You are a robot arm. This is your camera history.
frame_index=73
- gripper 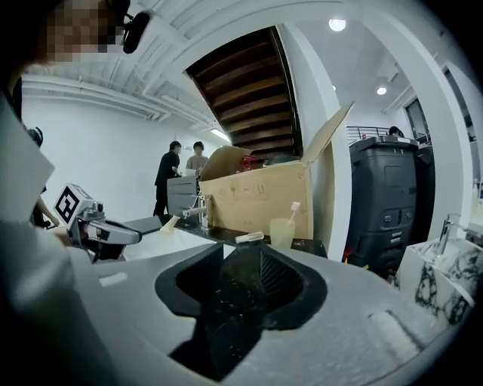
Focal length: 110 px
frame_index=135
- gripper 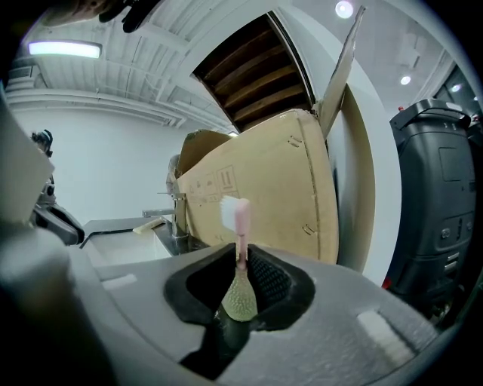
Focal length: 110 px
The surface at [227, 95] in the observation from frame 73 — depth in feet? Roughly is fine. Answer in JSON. {"answer_ft": 5}
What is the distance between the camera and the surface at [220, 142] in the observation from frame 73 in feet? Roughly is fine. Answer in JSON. {"answer_ft": 11}
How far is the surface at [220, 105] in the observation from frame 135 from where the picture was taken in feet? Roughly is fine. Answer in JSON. {"answer_ft": 5}
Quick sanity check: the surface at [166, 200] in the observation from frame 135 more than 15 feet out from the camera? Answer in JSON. {"answer": false}
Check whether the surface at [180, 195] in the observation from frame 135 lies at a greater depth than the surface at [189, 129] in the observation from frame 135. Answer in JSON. {"answer": false}
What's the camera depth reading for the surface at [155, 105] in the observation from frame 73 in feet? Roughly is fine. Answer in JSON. {"answer_ft": 5}
